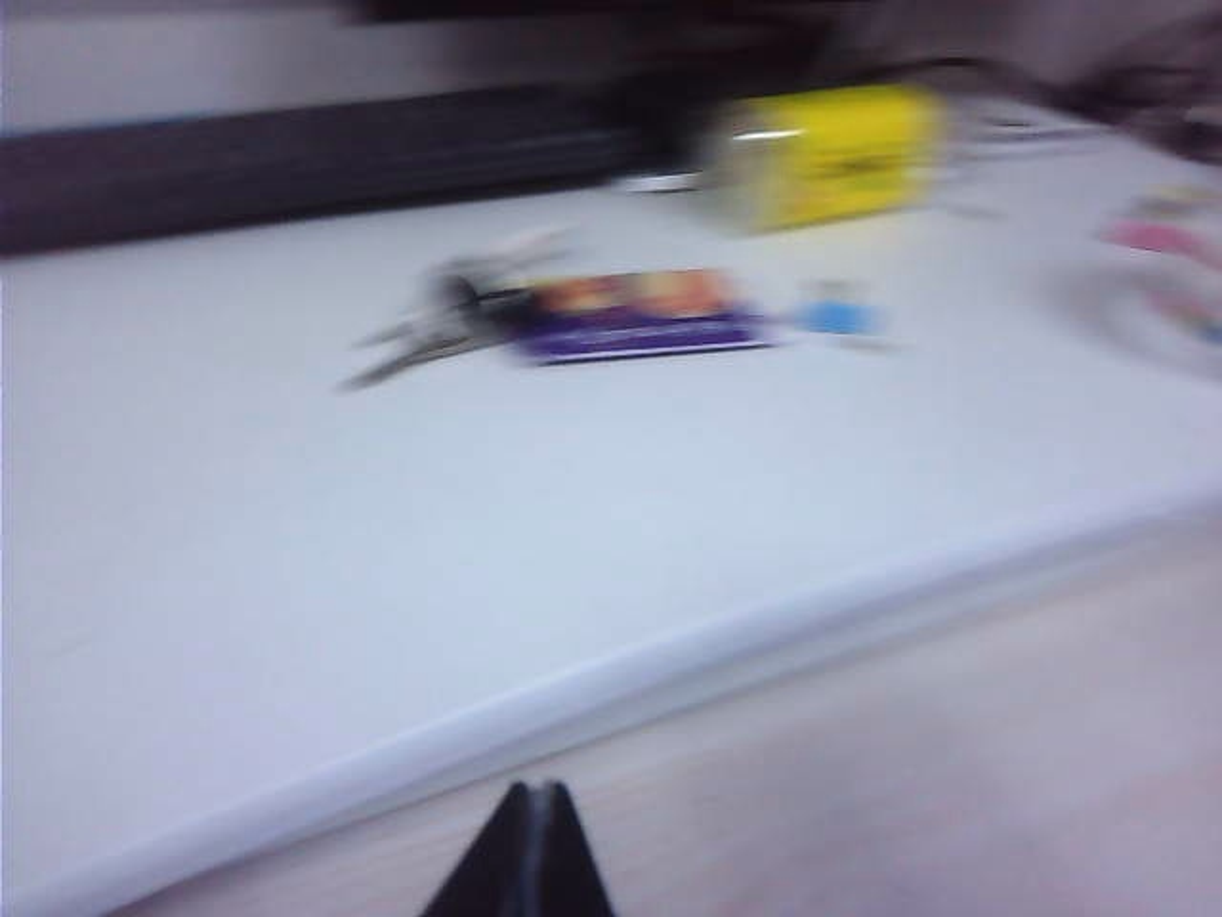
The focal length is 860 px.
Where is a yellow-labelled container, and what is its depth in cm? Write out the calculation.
Location: (804, 157)
Opposite edges: (819, 90), (835, 217)
Apparent size = sqrt((835 - 819)**2 + (217 - 90)**2) = 128 px
True size ~ 6.1 cm
Distance = focal length * true size / apparent size = 860 * 6.1 / 128 = 41.0 cm
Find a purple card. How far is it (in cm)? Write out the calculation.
Location: (663, 310)
Opposite edges: (537, 322), (739, 306)
Apparent size = sqrt((739 - 537)**2 + (322 - 306)**2) = 203 px
True size ~ 8.6 cm
Distance = focal length * true size / apparent size = 860 * 8.6 / 203 = 36.4 cm
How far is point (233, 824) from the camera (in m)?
0.184
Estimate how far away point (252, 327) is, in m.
0.348
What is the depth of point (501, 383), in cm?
32.1
